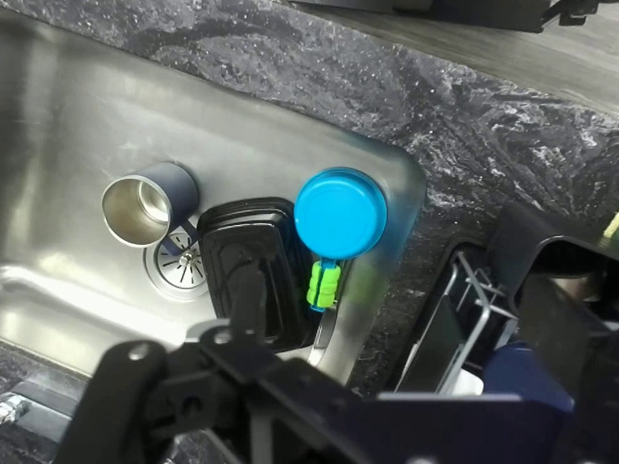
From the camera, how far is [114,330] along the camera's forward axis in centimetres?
69.1

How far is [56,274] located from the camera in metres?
0.712

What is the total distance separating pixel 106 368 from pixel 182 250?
58.3cm

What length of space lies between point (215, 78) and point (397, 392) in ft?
1.136

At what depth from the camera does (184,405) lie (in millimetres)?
113

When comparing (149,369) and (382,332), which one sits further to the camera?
(382,332)

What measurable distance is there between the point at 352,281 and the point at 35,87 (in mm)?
496

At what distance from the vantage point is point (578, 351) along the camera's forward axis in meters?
0.129

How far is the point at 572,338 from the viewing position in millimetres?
131

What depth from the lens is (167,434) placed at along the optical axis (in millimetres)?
112

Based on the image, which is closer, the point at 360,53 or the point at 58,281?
the point at 360,53

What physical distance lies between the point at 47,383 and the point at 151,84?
1.383 feet

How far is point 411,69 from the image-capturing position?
16.68 inches

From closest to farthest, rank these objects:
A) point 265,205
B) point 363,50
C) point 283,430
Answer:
point 283,430
point 363,50
point 265,205

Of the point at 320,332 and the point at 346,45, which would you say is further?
the point at 320,332

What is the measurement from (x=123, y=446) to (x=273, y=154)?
54.7cm

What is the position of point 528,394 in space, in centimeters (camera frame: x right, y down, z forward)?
(13.4, 10.0, 29.1)

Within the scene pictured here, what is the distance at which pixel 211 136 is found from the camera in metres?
0.616

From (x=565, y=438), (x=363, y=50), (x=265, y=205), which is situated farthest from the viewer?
(x=265, y=205)

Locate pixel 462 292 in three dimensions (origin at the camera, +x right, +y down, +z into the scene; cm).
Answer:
(12.0, 4.8, 37.3)

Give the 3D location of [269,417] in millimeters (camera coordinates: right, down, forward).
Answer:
(-8, 37, 94)

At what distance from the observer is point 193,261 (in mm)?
671

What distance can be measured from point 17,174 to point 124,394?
699mm
